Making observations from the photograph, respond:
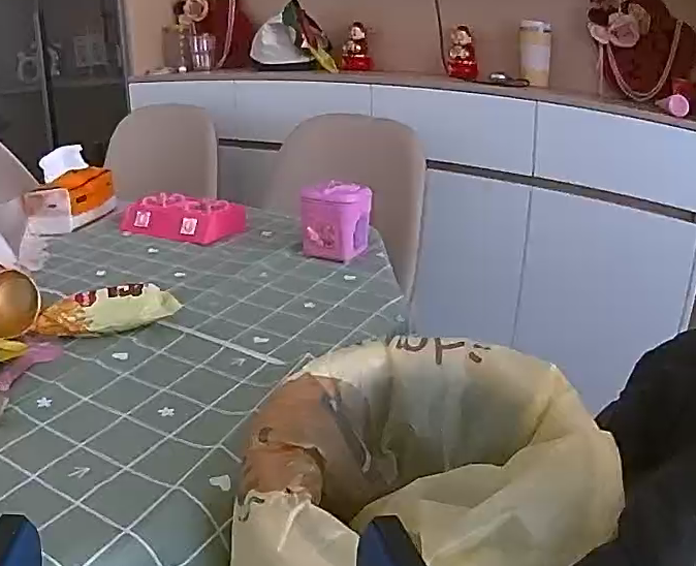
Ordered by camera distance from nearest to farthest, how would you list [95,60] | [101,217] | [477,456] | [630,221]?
1. [477,456]
2. [101,217]
3. [630,221]
4. [95,60]

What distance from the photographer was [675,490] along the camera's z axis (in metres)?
0.28

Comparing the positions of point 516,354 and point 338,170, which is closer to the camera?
point 516,354

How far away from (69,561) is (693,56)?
65.70 inches

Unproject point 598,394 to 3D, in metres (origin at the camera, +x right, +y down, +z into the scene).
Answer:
(0.639, 0.254, 1.496)

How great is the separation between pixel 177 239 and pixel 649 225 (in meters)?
1.02

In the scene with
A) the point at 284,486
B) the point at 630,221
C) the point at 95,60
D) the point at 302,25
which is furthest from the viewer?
the point at 95,60

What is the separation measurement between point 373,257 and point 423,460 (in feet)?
1.52

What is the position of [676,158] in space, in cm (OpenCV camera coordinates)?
(73.2, -28.5, 124.7)

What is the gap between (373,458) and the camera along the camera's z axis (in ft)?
1.33

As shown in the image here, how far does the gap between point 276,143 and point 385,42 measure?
0.44 meters

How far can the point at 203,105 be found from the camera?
5.814 feet

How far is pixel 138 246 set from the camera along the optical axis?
2.896 ft

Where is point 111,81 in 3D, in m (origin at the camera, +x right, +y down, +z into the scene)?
(-0.748, -0.689, 1.930)

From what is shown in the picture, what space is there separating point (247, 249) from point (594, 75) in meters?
1.15

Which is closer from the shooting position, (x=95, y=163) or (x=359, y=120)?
(x=359, y=120)

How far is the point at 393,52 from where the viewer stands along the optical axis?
1.75 metres

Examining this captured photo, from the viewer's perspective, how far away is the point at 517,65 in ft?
5.27

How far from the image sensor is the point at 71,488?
0.39m

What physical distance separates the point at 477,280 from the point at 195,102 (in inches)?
37.04

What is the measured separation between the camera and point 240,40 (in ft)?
6.30

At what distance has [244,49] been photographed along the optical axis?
1.92 metres

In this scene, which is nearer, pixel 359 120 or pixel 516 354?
pixel 516 354
